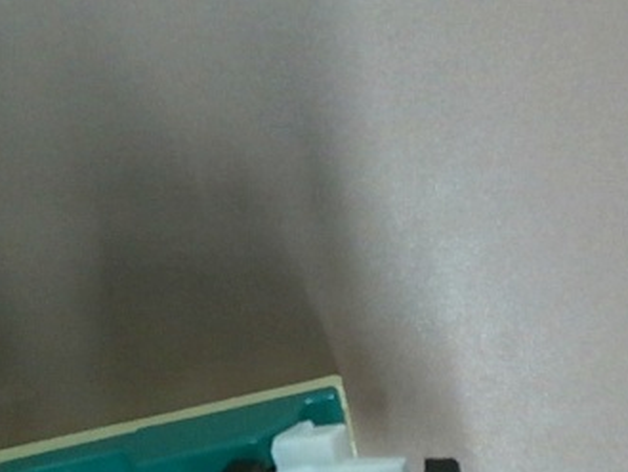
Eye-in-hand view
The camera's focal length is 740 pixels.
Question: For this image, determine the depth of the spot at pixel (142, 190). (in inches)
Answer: 8.2 in

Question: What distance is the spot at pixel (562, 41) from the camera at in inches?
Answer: 8.2 in

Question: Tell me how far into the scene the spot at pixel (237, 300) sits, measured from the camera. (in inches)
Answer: 8.2 in

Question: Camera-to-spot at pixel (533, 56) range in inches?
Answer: 8.2 in

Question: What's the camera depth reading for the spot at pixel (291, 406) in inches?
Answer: 7.1 in

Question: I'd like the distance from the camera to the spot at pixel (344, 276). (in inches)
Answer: 8.2 in

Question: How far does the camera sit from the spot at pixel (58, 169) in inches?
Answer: 8.2 in

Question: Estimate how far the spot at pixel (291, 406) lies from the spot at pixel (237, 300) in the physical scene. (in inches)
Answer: 1.5 in

